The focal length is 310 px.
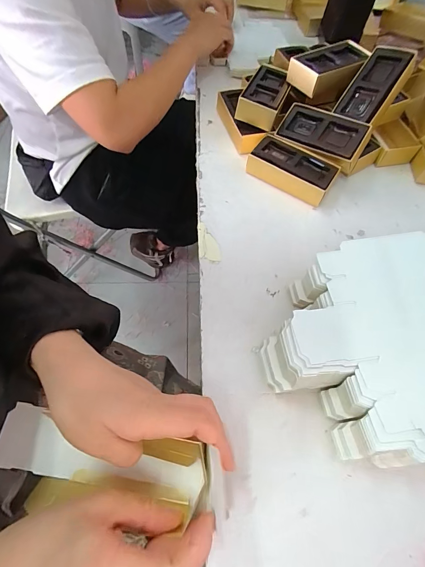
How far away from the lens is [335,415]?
27.5 cm

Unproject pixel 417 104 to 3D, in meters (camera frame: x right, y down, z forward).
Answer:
(0.321, -0.281, 0.484)

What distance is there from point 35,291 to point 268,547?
28.5 centimetres

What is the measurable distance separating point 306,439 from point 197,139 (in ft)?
1.42

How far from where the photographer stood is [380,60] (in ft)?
1.39

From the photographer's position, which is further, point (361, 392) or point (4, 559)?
point (361, 392)

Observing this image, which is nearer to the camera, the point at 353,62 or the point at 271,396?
the point at 271,396

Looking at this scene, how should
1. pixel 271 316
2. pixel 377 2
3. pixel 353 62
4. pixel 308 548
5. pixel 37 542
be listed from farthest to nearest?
pixel 377 2 > pixel 353 62 > pixel 271 316 > pixel 308 548 > pixel 37 542

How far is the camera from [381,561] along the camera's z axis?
0.774 feet

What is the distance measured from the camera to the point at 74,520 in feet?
0.63

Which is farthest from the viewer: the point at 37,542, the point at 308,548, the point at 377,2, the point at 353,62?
the point at 377,2

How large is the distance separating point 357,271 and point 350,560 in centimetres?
24.1

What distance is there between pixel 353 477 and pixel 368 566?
57mm

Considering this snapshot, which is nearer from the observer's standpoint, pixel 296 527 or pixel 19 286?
pixel 296 527

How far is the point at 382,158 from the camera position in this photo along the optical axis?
45.5 cm

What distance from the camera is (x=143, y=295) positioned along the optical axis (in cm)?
114.6

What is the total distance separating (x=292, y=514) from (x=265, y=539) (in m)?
0.03

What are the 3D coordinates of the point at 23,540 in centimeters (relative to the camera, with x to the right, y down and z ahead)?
(-11.8, 16.0, 19.3)

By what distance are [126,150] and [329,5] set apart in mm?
510

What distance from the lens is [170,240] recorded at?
1025 mm

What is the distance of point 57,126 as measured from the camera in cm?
58.6

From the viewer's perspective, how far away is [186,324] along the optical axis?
112.6cm

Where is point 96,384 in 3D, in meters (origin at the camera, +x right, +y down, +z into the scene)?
(-0.083, 0.072, 0.221)
